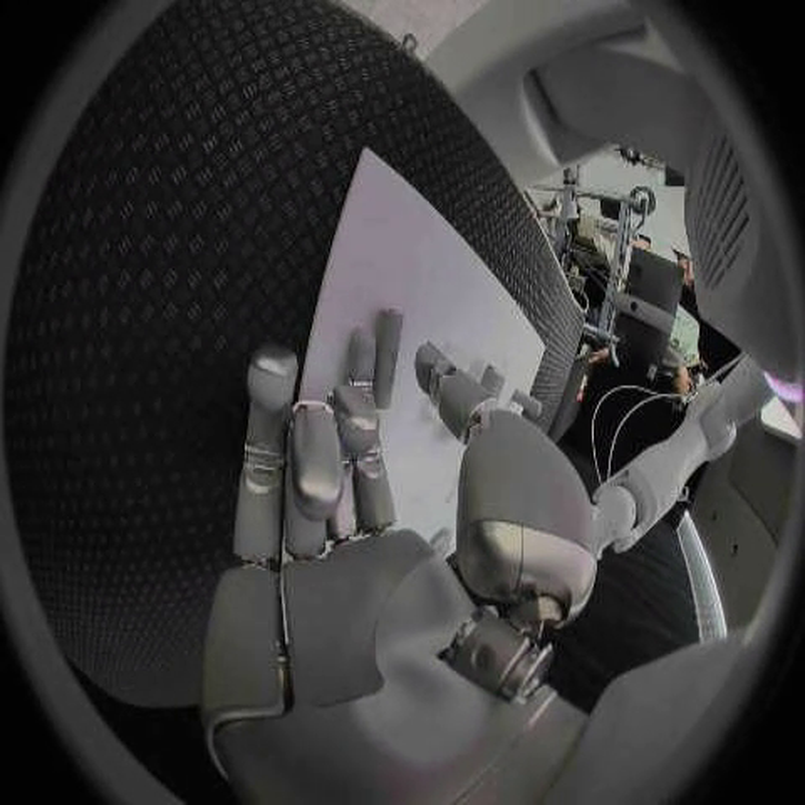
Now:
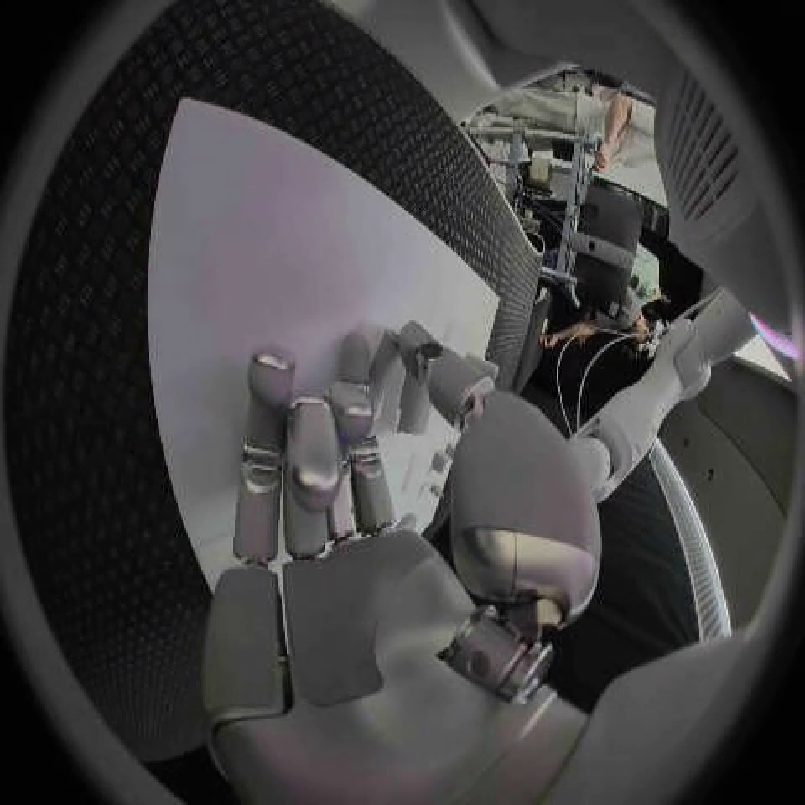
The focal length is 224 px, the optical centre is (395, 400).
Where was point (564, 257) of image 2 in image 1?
[606, 315]
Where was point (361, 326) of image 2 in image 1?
[449, 347]
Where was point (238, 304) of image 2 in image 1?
[380, 306]
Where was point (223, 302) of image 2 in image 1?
[371, 302]
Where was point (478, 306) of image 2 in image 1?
[528, 351]
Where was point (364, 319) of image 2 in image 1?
[452, 342]
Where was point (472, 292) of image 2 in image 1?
[524, 338]
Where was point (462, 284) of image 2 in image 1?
[518, 330]
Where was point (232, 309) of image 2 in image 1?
[375, 308]
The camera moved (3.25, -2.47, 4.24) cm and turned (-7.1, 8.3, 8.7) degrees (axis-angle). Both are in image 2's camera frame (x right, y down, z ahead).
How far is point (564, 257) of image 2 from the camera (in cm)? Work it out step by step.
In image 1: (606, 315)
Lens distortion: too large to triangulate
Depth by eye ≈ 89.3 cm
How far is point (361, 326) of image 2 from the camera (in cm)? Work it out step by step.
In image 1: (449, 347)
Lens distortion: too large to triangulate
Depth by eye ≈ 13.7 cm
